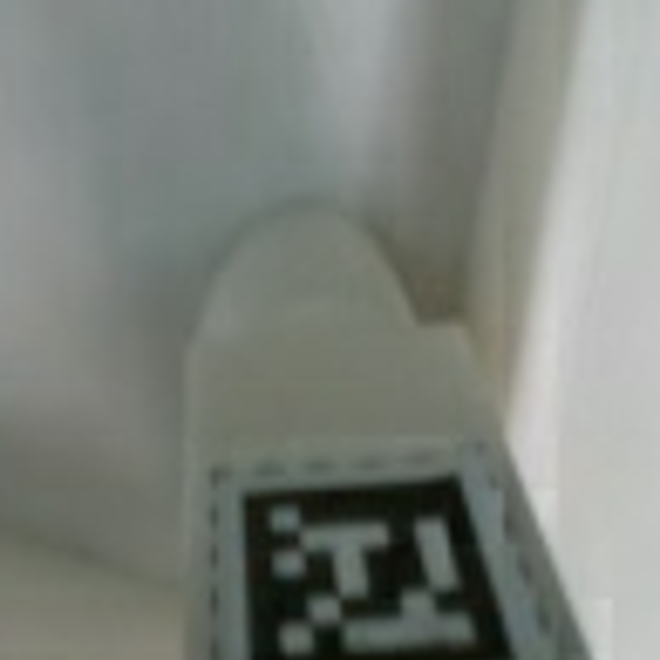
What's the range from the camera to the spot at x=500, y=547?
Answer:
That's 3.6 inches.
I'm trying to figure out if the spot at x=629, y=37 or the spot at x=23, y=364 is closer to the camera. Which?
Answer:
The closer one is the spot at x=629, y=37.
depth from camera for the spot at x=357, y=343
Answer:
Depth: 4.6 inches.
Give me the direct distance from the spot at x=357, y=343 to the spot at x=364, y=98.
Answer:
About 1.3 inches.
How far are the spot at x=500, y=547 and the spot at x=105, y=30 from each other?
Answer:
Approximately 2.8 inches.
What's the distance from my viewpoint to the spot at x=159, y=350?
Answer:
Looks like 5.7 inches.
